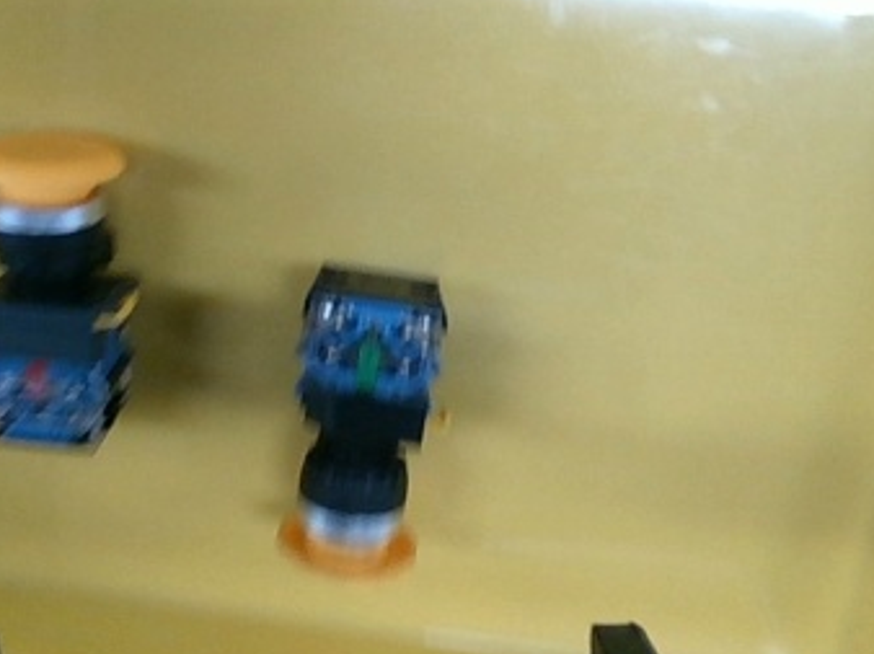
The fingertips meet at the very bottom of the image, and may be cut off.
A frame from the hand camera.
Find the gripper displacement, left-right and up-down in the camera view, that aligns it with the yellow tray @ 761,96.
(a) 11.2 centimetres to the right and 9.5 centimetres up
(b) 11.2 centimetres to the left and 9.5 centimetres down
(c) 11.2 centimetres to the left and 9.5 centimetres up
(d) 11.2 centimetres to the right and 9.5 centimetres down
(a) 11.2 centimetres to the right and 9.5 centimetres up
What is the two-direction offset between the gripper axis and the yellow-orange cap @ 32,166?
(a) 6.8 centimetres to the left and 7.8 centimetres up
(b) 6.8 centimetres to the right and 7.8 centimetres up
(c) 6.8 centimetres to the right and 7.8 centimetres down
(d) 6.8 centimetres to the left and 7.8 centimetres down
(a) 6.8 centimetres to the left and 7.8 centimetres up
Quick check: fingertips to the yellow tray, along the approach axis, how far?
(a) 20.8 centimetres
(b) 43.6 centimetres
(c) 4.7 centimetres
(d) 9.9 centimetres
(d) 9.9 centimetres
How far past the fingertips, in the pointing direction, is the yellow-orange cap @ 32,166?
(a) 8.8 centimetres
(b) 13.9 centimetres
(a) 8.8 centimetres
